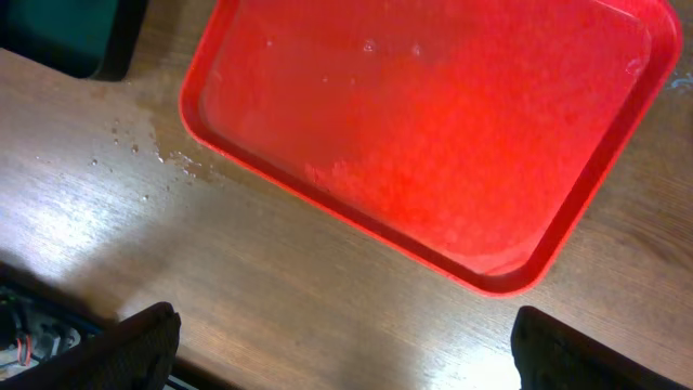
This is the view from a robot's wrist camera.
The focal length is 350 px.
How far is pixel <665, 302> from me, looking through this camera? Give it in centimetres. The depth is 32.8 cm.
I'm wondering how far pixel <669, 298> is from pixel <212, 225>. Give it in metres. About 0.464 m, straight-line.
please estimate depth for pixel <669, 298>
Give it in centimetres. Maybe 32.7 cm.
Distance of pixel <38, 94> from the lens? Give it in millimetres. Maybe 425 mm.
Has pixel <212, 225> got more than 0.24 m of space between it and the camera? yep
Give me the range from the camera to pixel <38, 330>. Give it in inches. About 16.3 in.
